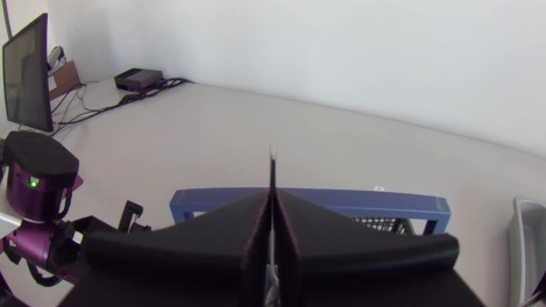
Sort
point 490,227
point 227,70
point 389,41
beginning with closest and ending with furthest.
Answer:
point 490,227 < point 389,41 < point 227,70

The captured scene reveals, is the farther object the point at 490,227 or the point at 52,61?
the point at 52,61

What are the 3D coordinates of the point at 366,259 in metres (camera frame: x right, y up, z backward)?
(0.016, -0.019, -0.041)

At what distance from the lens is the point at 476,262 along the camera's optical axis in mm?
295

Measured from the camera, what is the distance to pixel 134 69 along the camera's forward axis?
1049mm

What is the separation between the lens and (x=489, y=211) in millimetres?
364

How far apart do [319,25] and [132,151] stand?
1.908 feet

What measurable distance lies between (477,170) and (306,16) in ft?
1.845

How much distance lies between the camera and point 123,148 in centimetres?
62.6

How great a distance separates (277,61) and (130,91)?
0.639 meters

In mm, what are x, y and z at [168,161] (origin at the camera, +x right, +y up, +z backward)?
(-238, -21, -571)

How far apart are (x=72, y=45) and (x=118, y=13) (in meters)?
0.932

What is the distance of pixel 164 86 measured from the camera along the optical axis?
929 mm

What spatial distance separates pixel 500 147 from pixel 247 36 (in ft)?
2.584

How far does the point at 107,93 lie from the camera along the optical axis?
98.5 cm

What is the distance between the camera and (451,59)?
0.490m

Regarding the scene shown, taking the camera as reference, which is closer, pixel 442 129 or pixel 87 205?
pixel 87 205

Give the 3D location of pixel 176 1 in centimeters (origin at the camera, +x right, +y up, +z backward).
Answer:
(-35.2, 53.6, -79.2)

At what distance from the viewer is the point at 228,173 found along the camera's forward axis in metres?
0.526

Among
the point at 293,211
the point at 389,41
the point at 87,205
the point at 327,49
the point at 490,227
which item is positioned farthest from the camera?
the point at 327,49

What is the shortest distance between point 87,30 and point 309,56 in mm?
1459

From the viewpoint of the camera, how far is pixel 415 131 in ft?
1.943

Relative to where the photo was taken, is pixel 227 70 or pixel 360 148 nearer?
pixel 360 148
